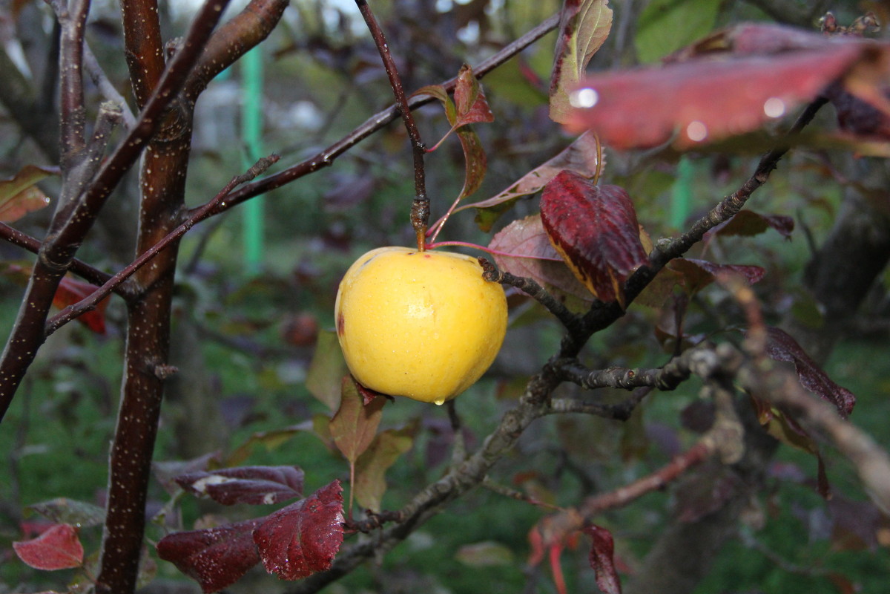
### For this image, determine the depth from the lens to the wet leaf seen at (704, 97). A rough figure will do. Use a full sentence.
The wet leaf seen at (704, 97) is at a depth of 213 millimetres.

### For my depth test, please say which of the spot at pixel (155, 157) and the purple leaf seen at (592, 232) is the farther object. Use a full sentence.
Of the spot at pixel (155, 157) and the purple leaf seen at (592, 232), the more remote from the camera is the spot at pixel (155, 157).

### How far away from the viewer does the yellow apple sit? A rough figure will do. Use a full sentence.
From the lens, the yellow apple is about 360 millimetres away.

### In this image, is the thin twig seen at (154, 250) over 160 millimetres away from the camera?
yes

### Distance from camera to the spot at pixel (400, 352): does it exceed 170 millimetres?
yes

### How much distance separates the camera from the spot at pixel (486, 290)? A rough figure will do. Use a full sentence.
The distance between the camera and the spot at pixel (486, 290) comes out to 373 millimetres.

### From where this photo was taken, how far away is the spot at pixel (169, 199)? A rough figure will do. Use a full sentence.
The camera sees the spot at pixel (169, 199) at a depth of 374 millimetres.

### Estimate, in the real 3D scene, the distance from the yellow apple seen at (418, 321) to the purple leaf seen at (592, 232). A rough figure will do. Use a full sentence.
Between the yellow apple seen at (418, 321) and the purple leaf seen at (592, 232), the distance is 77 millimetres.

